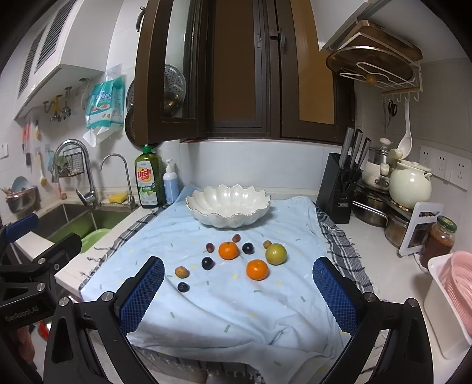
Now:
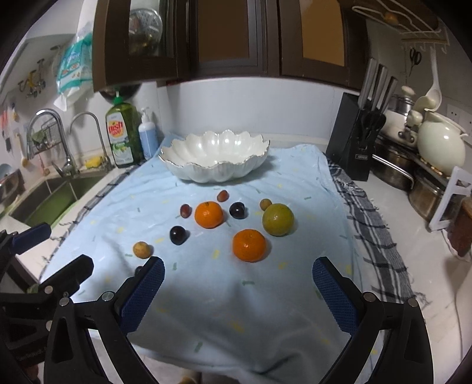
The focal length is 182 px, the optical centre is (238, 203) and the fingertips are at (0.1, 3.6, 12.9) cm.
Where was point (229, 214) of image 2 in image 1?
[242, 251]
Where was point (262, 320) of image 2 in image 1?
[267, 311]
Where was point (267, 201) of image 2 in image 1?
[268, 242]
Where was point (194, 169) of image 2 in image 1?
[217, 218]
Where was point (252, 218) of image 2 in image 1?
[258, 253]
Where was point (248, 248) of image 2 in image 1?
[257, 271]
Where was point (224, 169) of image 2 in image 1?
[238, 219]
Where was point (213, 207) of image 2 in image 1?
[232, 245]
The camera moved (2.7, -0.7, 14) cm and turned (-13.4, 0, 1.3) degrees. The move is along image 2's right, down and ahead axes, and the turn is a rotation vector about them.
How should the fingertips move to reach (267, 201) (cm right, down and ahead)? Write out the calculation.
Match in image 1: (268, 242)
Lens distortion: small
With the camera's turn undone = (268, 242) rotated by (13.4, 0, -1.3) degrees = (268, 198)
Shift in y = 198 − 201 = -3 px, too small to triangulate
Estimated depth ≈ 32.2 cm
Right of the camera ≈ 5.1 cm
Down from the camera ≈ -0.2 cm
From the fingertips = (right, down, depth) − fingertips = (5.1, -0.2, 32.2) − (0.1, 3.6, 12.9) = (5.0, -3.8, 19.3) cm
Would closing now pinch that exact spot? no
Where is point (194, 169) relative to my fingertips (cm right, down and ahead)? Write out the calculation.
Match in image 1: (217, 218)
Lens distortion: small
With the camera's turn undone = (217, 218) rotated by (13.4, 0, -1.3) degrees = (217, 176)
Shift in x = 217 − 194 = 23 px
Pixels from centre = 217 − 238 = -21 px
Depth = (focal length × move right − pixels from centre × move ahead) ÷ shift = (182 × 2.7 − (-21) × 14) ÷ 23 = (491.4 − (-294)) ÷ 23 = 785.4 ÷ 23 = 34.1 cm
Right of the camera ≈ -8.5 cm
Down from the camera ≈ -6.4 cm
From the fingertips = (right, down, depth) − fingertips = (-8.5, -6.4, 34.1) − (0.1, 3.6, 12.9) = (-8.6, -10.0, 21.2) cm
Would closing now pinch that exact spot? no
